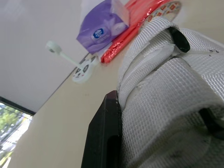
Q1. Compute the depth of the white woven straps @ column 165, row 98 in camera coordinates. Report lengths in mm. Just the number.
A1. 54

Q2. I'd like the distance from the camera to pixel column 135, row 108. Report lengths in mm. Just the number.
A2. 60

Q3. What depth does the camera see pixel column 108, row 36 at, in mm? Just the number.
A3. 318

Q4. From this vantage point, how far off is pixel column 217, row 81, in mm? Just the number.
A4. 62

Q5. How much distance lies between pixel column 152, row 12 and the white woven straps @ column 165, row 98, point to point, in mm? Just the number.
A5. 294

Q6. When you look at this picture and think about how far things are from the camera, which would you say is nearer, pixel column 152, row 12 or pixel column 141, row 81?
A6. pixel column 141, row 81

